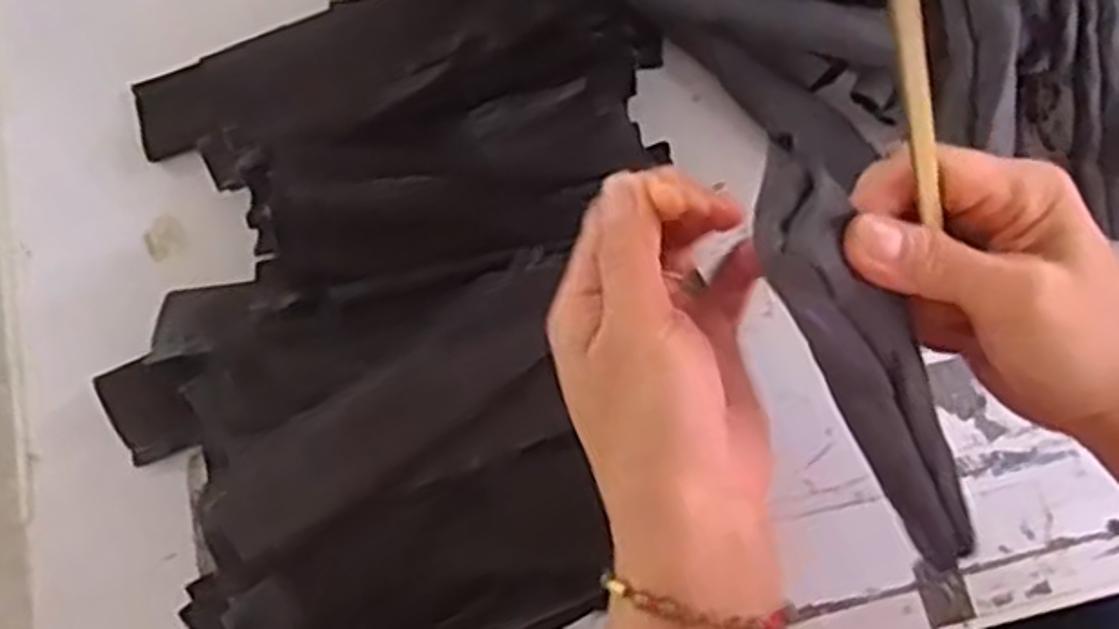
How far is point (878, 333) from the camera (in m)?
0.37
